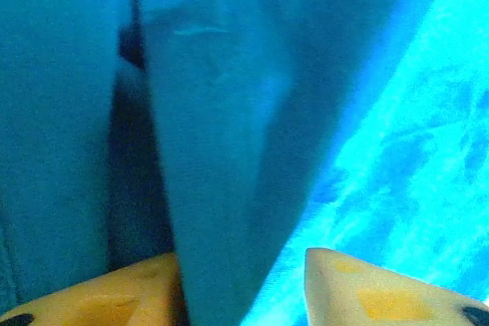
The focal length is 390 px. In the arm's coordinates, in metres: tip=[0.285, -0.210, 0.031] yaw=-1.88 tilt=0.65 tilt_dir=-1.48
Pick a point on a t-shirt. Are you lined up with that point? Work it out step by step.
T-shirt: at (217, 86)
Going straight down, the gripper lands at: (246, 269)
Error right in the picture ≈ -0.001 m
Error up in the picture ≈ 0.044 m
Picture right, in the arm's axes = (cos(yaw), sin(yaw)) = (cos(-1.88), sin(-1.88)) = (-0.304, -0.953)
Picture up, in the arm's axes = (-sin(yaw), cos(yaw)) = (0.953, -0.304)
Move = error right × picture right + error up × picture up = -0.001 × (-0.304, -0.953) + 0.044 × (0.953, -0.304) = (0.042, -0.012) m
Target = tip + move = (0.285, -0.210) + (0.042, -0.012) = (0.327, -0.222) m
Distance to move = √(0.042² + (-0.012)²) = 0.044 m
Lined up (within 0.02 m)? 0.044 ≥ 0.02, so no
